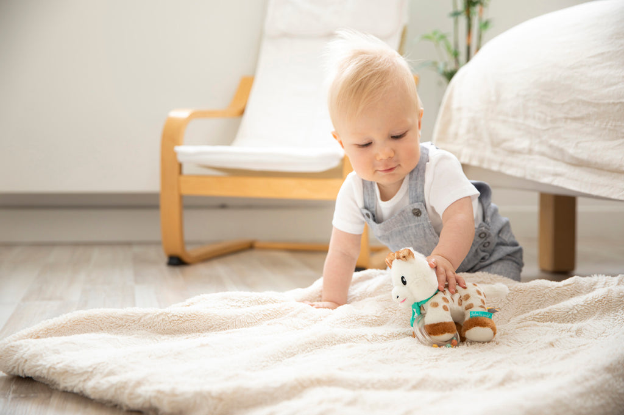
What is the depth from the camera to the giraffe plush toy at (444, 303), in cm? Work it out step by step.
Opposite edges: (392, 286), (496, 327)
True size across the line of sight ≈ 15.9 cm
Size in pixels = √((496 - 392)² + (327 - 286)²) = 112 px
Focal length ≈ 570 px
Distance from the camera = focal length · true size / size in pixels = 570 · 15.9 / 112 = 80.9 cm
